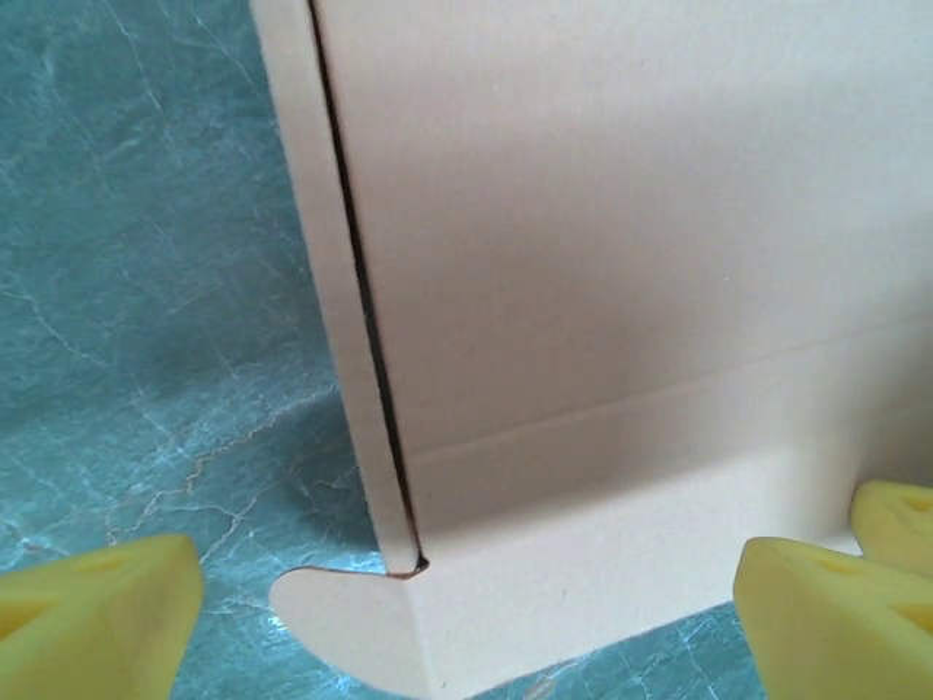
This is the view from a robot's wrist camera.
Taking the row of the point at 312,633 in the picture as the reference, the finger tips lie above it.
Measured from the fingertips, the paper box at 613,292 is 5.6 cm away.
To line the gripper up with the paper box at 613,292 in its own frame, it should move 2.8 cm to the right and 3.5 cm up.
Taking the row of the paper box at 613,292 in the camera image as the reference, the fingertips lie below it.
